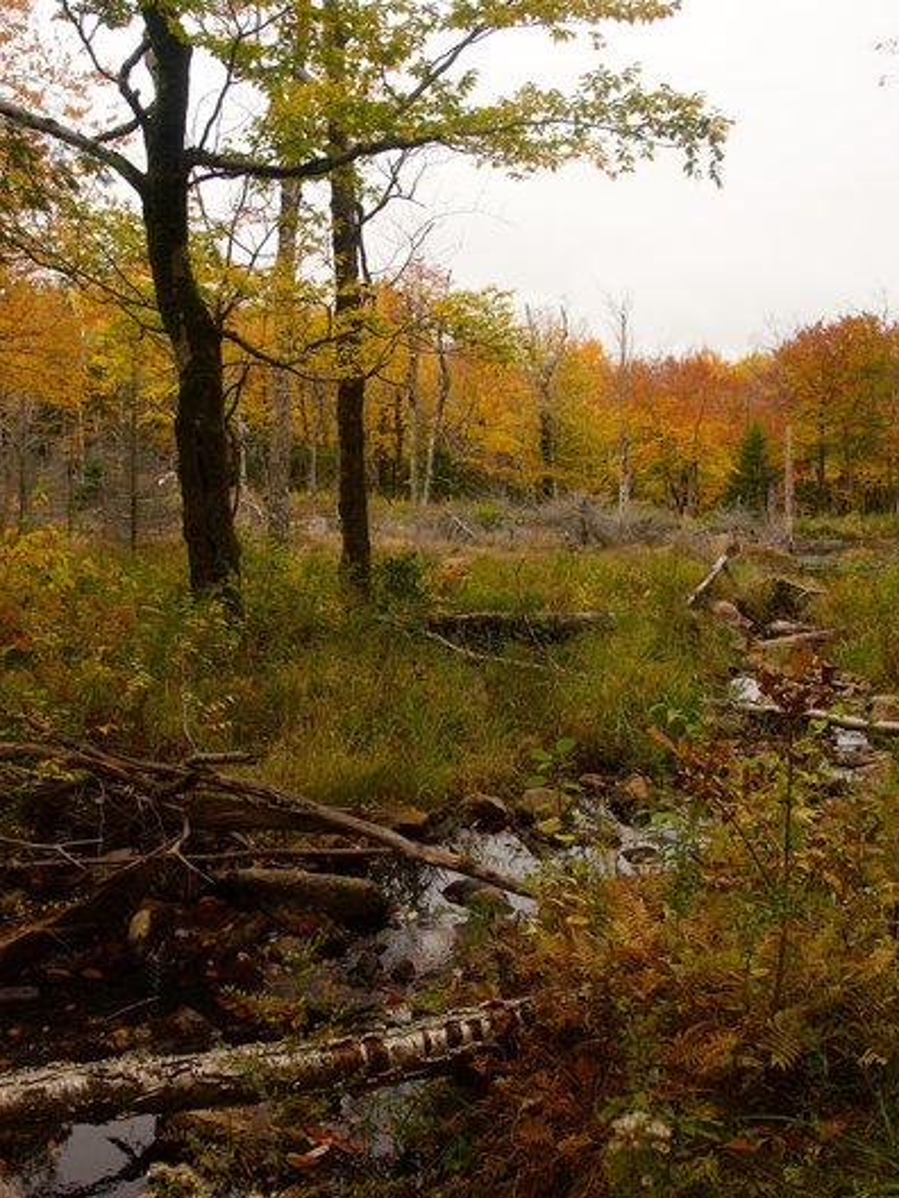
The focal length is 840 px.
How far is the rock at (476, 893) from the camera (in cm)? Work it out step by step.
Edge pixels: (440, 892), (510, 901)
True span ≈ 40.6 cm
Span in pixels = √((510 - 440)² + (901 - 892)²) = 71 px
Distance = focal length · true span / span in pixels = 840 · 40.6 / 71 = 480.3 cm
